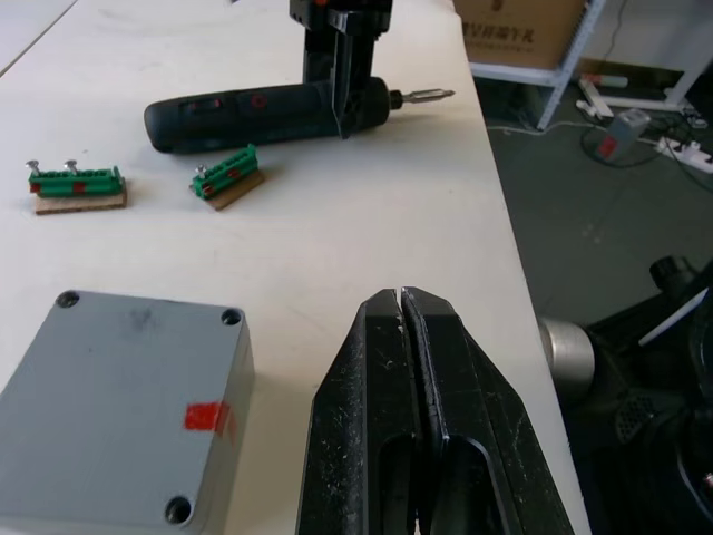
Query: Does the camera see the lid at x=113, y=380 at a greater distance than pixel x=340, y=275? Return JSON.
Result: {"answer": false}
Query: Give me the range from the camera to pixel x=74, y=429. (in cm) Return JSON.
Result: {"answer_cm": 14}
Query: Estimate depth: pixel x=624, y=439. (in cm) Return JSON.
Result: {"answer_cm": 29}
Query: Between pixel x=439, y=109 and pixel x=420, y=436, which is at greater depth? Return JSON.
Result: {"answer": "pixel x=439, y=109"}
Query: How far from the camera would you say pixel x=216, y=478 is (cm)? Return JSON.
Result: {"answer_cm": 15}
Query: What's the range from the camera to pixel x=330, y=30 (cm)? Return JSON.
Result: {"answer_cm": 29}
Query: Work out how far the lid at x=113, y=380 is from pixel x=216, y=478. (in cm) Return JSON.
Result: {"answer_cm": 5}
